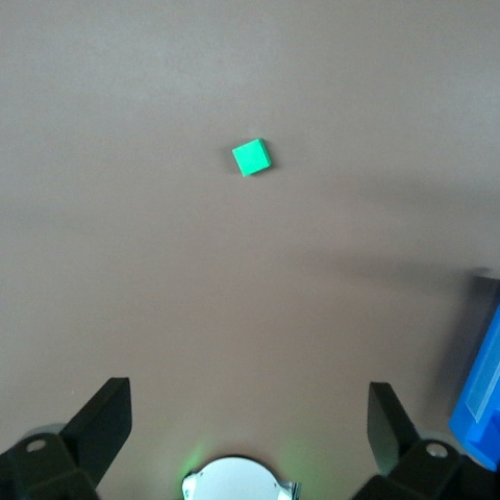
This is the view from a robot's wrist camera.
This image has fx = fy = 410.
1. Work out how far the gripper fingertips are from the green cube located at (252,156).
It measures 0.365 m.
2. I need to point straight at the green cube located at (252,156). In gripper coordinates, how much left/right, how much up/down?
Move 0.017 m to the left and 0.150 m up.
